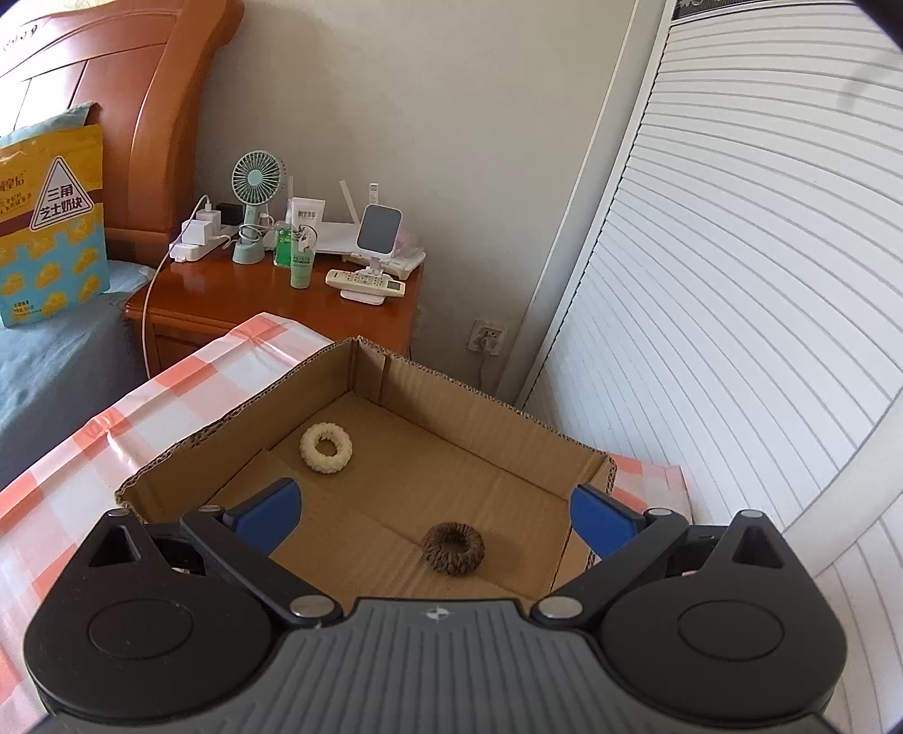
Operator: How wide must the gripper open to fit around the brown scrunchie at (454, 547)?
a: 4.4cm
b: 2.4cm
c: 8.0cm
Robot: a
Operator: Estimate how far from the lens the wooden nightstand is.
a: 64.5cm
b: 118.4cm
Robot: a
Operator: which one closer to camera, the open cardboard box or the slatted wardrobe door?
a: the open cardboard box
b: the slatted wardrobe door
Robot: a
